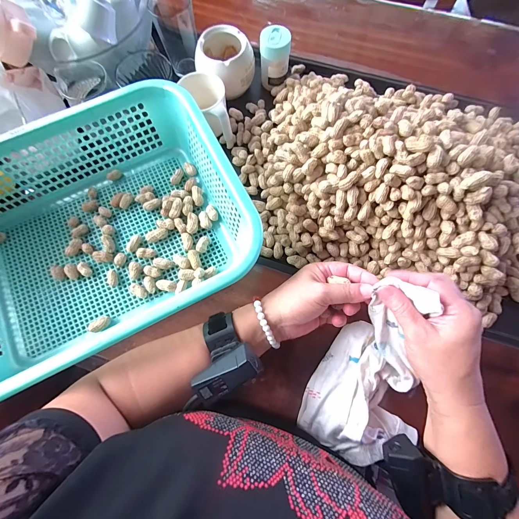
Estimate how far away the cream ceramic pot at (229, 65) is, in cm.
46.2
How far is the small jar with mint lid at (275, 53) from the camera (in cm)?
45.8
